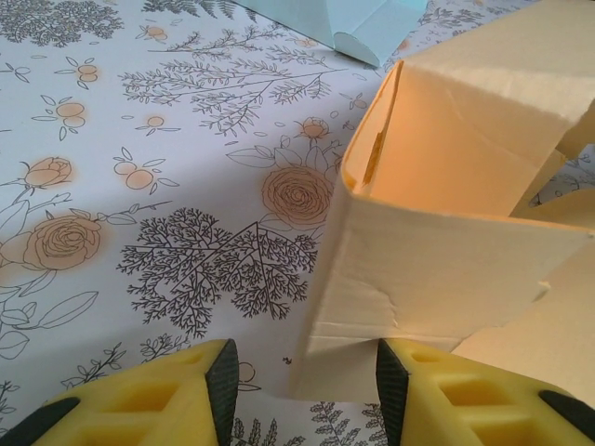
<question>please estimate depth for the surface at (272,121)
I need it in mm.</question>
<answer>217 mm.</answer>
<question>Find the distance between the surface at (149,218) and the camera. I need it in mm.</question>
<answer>161 mm.</answer>
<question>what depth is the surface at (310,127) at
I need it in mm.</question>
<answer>221 mm.</answer>
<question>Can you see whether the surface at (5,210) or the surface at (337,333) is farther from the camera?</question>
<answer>The surface at (5,210).</answer>
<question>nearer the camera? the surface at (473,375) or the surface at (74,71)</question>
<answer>The surface at (473,375).</answer>
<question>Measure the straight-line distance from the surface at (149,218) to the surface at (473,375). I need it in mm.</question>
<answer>139 mm.</answer>
